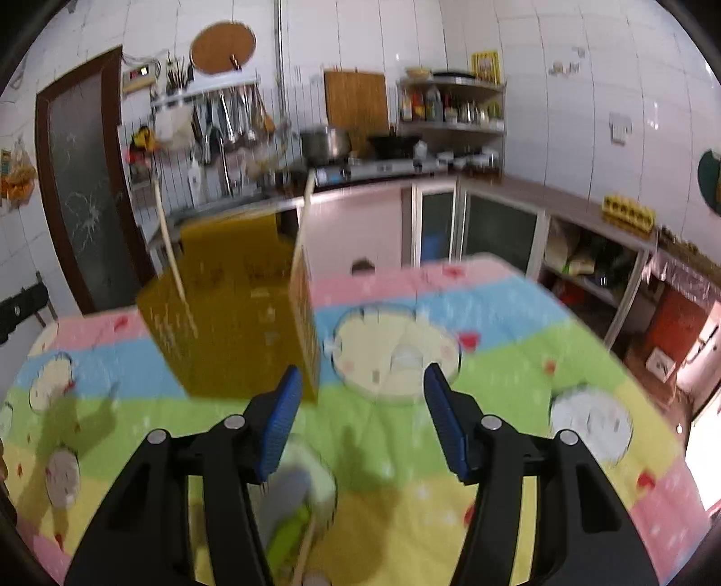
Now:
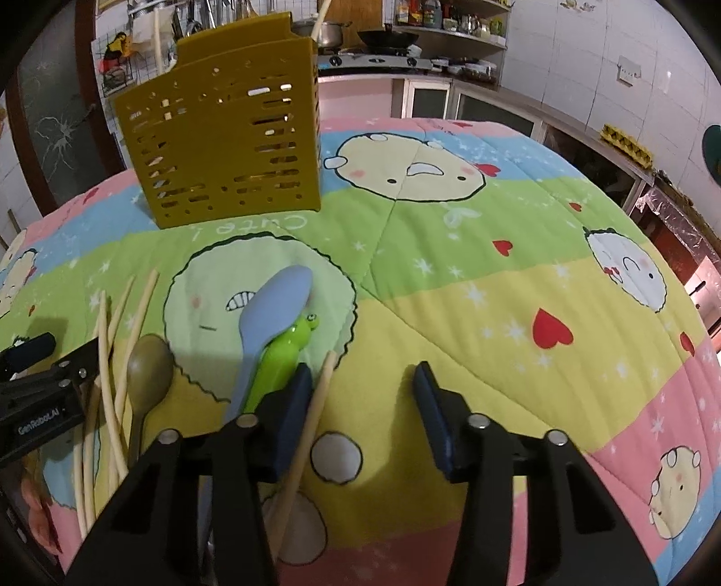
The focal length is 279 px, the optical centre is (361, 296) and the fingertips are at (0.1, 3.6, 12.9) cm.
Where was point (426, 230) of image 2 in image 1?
[395, 435]
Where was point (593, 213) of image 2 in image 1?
[566, 373]
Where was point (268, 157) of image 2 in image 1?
[270, 368]
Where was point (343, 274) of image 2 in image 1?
[329, 473]
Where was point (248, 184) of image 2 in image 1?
[257, 383]
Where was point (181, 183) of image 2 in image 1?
[202, 372]
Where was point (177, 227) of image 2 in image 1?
[204, 399]
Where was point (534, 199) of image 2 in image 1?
[506, 372]
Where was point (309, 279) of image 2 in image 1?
[307, 477]
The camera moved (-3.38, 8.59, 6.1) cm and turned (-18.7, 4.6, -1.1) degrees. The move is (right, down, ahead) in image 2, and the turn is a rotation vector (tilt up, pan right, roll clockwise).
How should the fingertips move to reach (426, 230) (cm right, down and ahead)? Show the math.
In image 1: (395, 435)
Lens distortion: too large to triangulate
Depth by eye ≈ 17.8 cm
Right of the camera ≈ 4.3 cm
Down from the camera ≈ -4.4 cm
Offset = (right, down, depth) - fingertips = (4.3, -4.4, 17.8) - (0.1, 3.6, 12.9) = (4.2, -8.0, 4.9) cm
If I closed now, would that point be between the fingertips? no
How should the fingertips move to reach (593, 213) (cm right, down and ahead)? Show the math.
In image 1: (566, 373)
Lens distortion: too large to triangulate
Depth by eye ≈ 19.7 cm
Right of the camera ≈ 23.3 cm
Down from the camera ≈ -8.2 cm
Offset = (right, down, depth) - fingertips = (23.3, -8.2, 19.7) - (0.1, 3.6, 12.9) = (23.2, -11.8, 6.8) cm
If I closed now, would that point be between the fingertips? no
